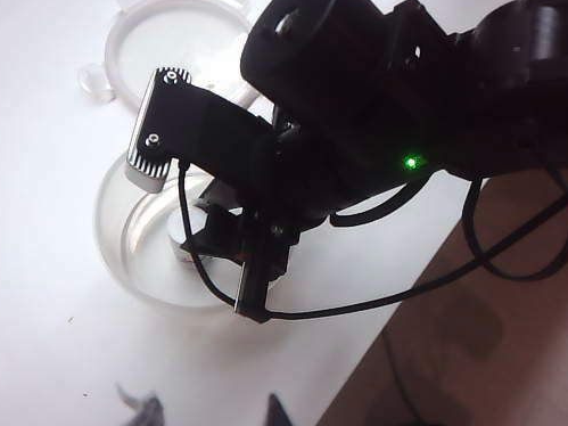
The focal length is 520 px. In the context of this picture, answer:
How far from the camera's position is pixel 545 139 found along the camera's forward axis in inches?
7.95

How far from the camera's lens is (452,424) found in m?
1.118

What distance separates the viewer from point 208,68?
0.525 metres

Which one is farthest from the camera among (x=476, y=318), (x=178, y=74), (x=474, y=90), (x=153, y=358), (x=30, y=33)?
(x=476, y=318)

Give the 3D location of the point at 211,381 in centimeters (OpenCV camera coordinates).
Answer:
(-5.8, 13.4, 41.3)

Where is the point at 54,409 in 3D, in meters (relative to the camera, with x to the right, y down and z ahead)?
(-0.175, 0.150, 0.391)

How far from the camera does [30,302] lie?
1.370 ft

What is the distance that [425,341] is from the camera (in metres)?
1.178

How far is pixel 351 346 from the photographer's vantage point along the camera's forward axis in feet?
1.437

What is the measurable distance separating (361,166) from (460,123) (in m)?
0.052

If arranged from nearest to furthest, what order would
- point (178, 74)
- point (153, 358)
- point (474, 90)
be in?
point (474, 90) → point (178, 74) → point (153, 358)

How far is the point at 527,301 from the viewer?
124.7 cm

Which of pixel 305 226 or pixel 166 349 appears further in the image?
pixel 166 349

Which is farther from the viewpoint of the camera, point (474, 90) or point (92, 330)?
point (92, 330)

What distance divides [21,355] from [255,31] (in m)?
0.321

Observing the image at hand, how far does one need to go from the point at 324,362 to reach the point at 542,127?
28.6cm

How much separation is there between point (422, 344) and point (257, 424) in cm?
84.7

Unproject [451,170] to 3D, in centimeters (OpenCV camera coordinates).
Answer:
(7.5, -1.9, 23.5)

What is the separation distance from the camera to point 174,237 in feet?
1.305

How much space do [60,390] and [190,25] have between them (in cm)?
37.3

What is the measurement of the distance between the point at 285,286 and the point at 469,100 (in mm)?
271

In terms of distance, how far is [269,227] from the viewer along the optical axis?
30.3 centimetres

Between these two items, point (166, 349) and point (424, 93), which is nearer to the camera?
point (424, 93)
